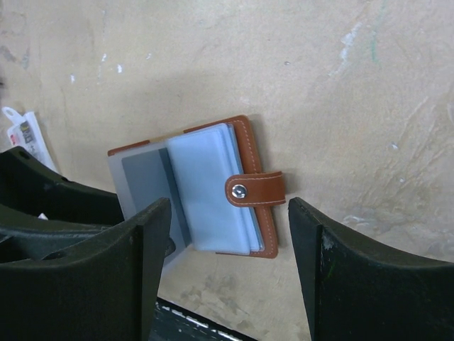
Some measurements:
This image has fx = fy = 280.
[request] Looking at the image, is the wallet at x=206, y=167 situated on the gripper's left or right? Answer in a sentence.
[reply] It's left for the wallet at x=206, y=167.
[request] Determine the axial distance between the fingertips and the wallet at x=206, y=167. Tell me briefly.
[reply] Still 0.05 metres.
